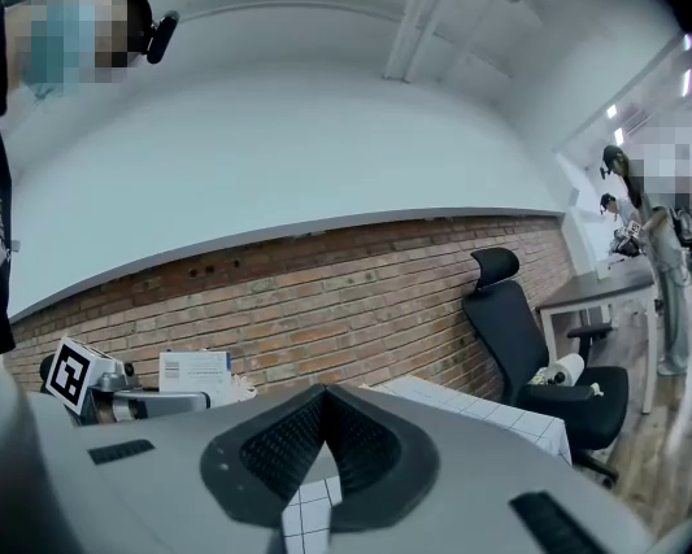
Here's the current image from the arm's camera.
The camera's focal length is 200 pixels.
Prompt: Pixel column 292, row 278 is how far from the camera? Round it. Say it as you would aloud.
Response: Thirty-one inches

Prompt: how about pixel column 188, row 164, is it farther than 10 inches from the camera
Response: Yes

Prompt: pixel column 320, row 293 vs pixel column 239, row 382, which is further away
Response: Pixel column 320, row 293

